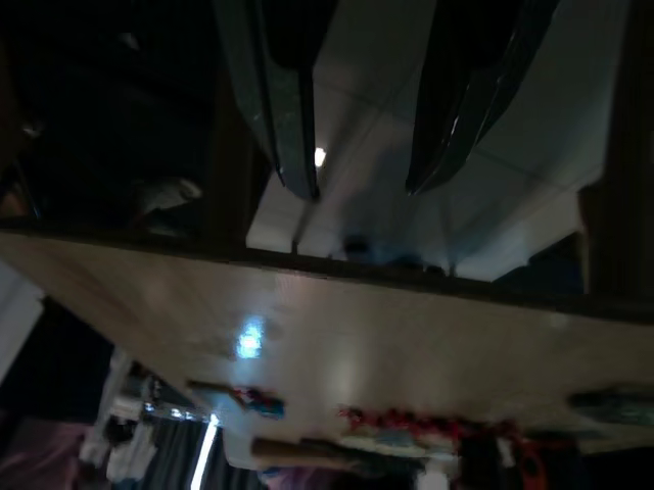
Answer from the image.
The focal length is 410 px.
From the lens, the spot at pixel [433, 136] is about 88 mm away.
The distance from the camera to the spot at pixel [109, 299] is 363 mm.
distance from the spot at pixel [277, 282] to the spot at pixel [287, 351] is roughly 162 mm
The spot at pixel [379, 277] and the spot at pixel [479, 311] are 71 mm apart.
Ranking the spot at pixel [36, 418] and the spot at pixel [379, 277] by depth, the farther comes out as the spot at pixel [36, 418].
